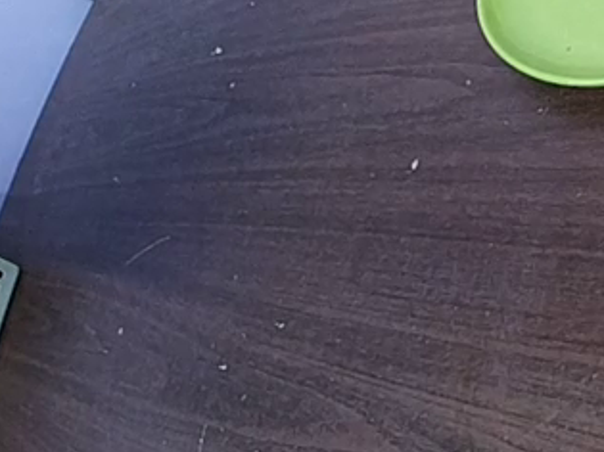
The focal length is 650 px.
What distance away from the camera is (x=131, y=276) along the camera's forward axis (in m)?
0.478

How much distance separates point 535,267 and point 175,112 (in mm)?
351

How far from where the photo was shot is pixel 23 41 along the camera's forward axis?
798mm

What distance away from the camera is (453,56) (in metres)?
0.348

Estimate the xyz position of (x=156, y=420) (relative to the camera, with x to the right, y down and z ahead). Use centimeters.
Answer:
(-9.4, 12.3, 39.7)

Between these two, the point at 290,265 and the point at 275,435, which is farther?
the point at 290,265

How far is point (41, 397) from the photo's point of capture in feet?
1.668

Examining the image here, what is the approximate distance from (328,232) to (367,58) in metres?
0.117

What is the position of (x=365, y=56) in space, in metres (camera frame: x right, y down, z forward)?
(0.039, -0.106, 0.397)

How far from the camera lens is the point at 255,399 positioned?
13.66 inches

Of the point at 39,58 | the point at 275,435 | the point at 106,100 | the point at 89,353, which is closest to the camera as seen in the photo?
the point at 275,435

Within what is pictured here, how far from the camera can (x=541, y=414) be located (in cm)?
24.1

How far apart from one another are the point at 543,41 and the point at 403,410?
19.2cm

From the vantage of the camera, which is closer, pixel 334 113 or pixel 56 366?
pixel 334 113

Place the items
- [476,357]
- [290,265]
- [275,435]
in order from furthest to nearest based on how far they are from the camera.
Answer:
[290,265]
[275,435]
[476,357]

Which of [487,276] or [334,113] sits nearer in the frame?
[487,276]

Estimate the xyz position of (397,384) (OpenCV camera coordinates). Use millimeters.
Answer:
(44, 73, 292)

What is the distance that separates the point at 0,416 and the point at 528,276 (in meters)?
0.497

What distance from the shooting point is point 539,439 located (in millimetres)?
238

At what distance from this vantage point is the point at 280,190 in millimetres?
400

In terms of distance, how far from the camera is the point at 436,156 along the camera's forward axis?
329 millimetres

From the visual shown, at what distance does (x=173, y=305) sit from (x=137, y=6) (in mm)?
418
